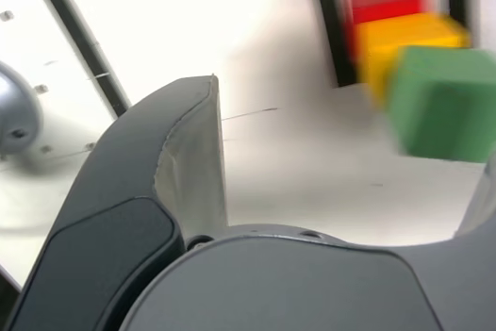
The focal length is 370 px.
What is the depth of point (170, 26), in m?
0.279
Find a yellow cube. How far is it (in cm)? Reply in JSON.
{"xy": [383, 38], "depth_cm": 19.7}
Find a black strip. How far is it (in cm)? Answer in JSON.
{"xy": [67, 14], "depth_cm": 28.5}
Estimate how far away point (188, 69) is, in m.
0.295
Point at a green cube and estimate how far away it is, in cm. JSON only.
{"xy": [453, 104], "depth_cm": 15.4}
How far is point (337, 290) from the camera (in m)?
0.052
